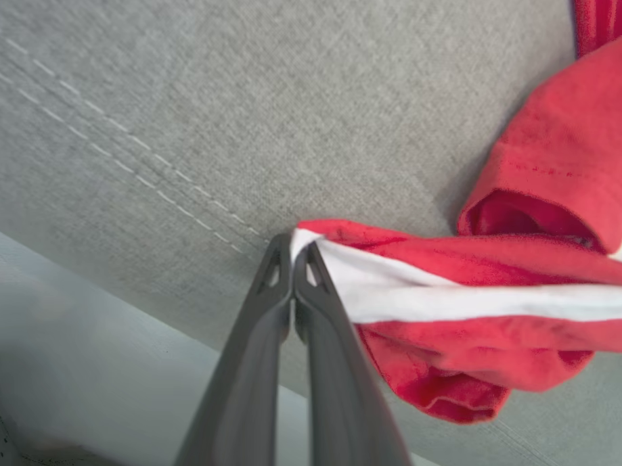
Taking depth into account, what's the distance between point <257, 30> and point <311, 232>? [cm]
Roughly 5.3 cm

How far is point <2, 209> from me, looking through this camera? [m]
Roughly 0.085 m

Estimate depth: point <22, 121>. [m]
Roughly 0.071 m

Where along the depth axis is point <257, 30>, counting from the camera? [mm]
Roughly 76 mm

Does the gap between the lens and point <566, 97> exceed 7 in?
No

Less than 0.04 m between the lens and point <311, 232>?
No

